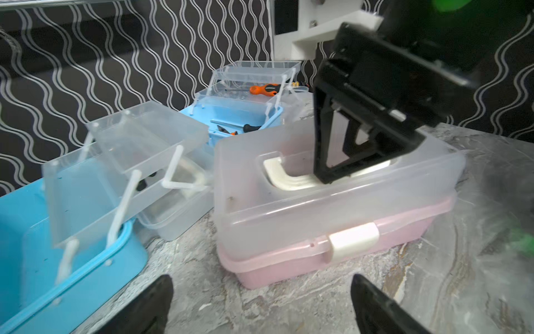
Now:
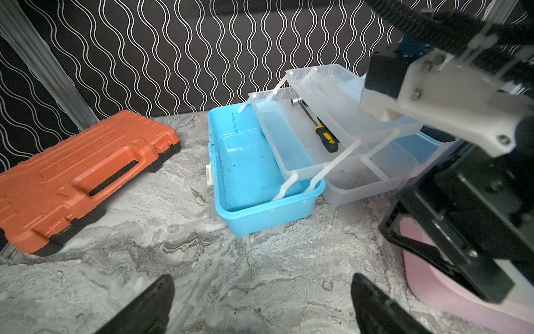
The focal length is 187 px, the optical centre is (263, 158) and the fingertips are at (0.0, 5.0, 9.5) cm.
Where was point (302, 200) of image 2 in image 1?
[100, 263]
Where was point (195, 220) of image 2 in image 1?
out of view
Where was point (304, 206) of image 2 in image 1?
[119, 265]
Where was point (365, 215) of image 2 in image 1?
[206, 231]
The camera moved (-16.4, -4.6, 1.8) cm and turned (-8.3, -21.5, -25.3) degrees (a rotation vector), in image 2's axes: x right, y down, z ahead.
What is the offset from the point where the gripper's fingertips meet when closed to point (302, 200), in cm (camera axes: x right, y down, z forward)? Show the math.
Match in image 1: (100, 263)
Lens distortion: small
Corrected for the turn = (100, 263) rotated by (8.3, 21.5, 25.3) degrees = (183, 167)
Shift in x = 183 − 302 = -119 px
Pixels from centre = 183 − 263 = -80 px
Depth = (focal length × move right − pixels from centre × move ahead) ÷ shift = (187 × (-16.4) − (-80) × 1.8) ÷ (-119) = (-3066.8 − (-144)) ÷ (-119) = -2922.8 ÷ (-119) = 24.6 cm
Right of the camera ≈ 5.1 cm
Down from the camera ≈ 5.2 cm
From the fingertips = (right, down, depth) − fingertips = (5.1, 5.2, 24.6) − (0.0, 5.0, 9.5) = (5.1, 0.2, 15.1) cm
If I closed now, would that point be between the fingertips? no
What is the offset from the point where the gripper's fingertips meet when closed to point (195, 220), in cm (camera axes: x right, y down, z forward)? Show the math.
Match in image 1: out of view, so can't triangulate
Estimated depth ≈ 31.0 cm
Right of the camera ≈ -11.2 cm
Down from the camera ≈ 9.7 cm
From the fingertips = (right, down, depth) − fingertips = (-11.2, 9.7, 31.0) − (0.0, 5.0, 9.5) = (-11.2, 4.7, 21.5) cm
If I closed now, would that point be between the fingertips? no
